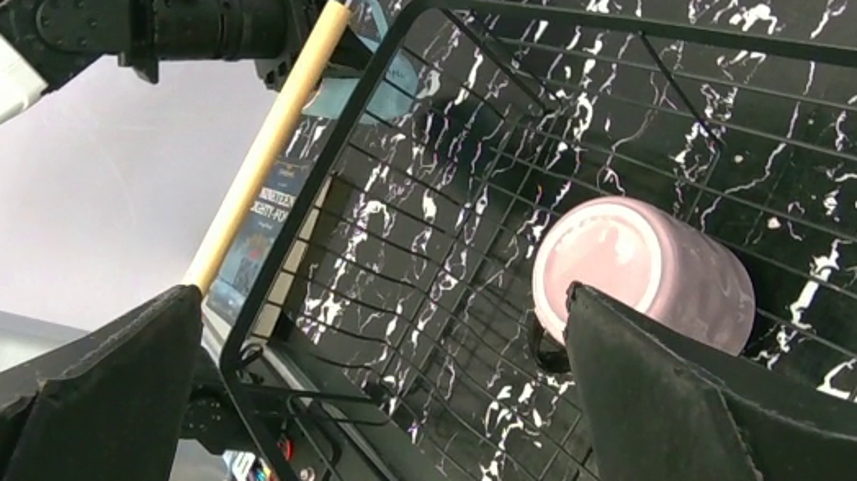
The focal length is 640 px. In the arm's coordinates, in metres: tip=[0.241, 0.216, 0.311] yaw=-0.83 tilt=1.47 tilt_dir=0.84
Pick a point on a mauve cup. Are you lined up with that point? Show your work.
Mauve cup: at (614, 244)
Where the gripper would land if it went straight down: (795, 465)
Offset right in the picture ≈ -0.020 m
Offset up in the picture ≈ 0.093 m
Picture right, in the arm's axes = (cos(yaw), sin(yaw)) = (cos(-0.83), sin(-0.83)) = (0.675, -0.738)
Picture up, in the arm's axes = (-sin(yaw), cos(yaw)) = (0.738, 0.675)
Move = offset right * picture right + offset up * picture up = -0.020 * (0.675, -0.738) + 0.093 * (0.738, 0.675) = (0.055, 0.078) m
Goal = tip + move = (0.241, 0.216) + (0.055, 0.078) = (0.296, 0.294) m
Length of the move = sqrt(0.055^2 + 0.078^2) = 0.095 m
Lined up (within 0.02 m)? 0.095 >= 0.02, so no
